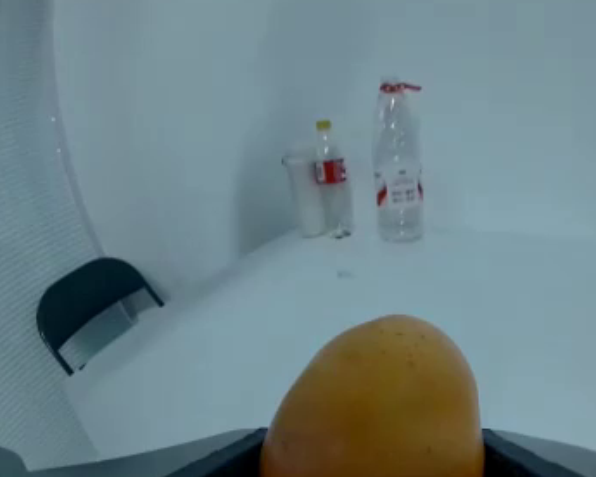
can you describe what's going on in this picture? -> a rounded orange-yellow object is up close at the bottom of the view, over a plain white surface. farther back there are two clear plastic bottles and a white cup near a pale wall. a dark-backed chair sits off to the left.
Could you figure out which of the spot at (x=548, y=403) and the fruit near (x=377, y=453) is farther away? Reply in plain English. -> Checking the spot at (x=548, y=403) against the fruit near (x=377, y=453), the farther from the camera turns out to be the spot at (x=548, y=403).
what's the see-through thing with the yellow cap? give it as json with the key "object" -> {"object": "plastic bottle"}
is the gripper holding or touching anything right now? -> it looks like it's holding a rounded orange-yellow fruit.
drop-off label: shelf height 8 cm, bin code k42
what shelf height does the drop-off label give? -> 8 cm
